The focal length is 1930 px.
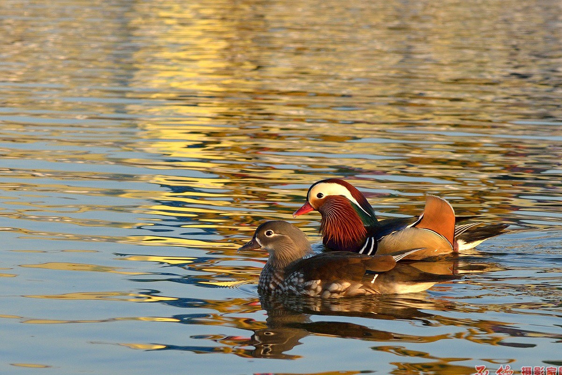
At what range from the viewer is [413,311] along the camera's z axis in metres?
15.6

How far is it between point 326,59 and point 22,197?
111 ft

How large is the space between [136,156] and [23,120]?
632 cm

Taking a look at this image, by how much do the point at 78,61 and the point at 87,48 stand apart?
654 centimetres

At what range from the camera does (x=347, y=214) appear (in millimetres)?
20155

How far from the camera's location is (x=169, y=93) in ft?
143

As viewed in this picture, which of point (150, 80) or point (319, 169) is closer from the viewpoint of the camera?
point (319, 169)

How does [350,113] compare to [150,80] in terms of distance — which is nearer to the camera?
[350,113]

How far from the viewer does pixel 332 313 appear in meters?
15.8

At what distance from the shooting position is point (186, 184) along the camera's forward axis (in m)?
25.6

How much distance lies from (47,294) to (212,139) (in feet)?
53.5

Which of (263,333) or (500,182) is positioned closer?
(263,333)

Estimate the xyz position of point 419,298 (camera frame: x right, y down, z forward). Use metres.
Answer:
(1.18, 0.95, 16.45)

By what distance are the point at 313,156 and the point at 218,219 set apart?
8.04 m

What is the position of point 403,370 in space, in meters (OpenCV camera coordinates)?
(0.83, 1.25, 13.10)

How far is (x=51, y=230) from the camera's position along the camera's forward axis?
20.8m

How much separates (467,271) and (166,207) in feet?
18.6

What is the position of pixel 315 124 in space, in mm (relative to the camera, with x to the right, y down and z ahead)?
(648, -1165, 35845)

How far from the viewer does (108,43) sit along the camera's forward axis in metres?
63.5

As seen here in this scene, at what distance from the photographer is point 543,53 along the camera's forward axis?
60588 millimetres

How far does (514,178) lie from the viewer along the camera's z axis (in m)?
26.6

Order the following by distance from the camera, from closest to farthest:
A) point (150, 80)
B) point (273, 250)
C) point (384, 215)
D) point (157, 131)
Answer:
point (273, 250)
point (384, 215)
point (157, 131)
point (150, 80)

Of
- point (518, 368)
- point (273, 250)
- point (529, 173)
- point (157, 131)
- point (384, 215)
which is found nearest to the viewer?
point (518, 368)
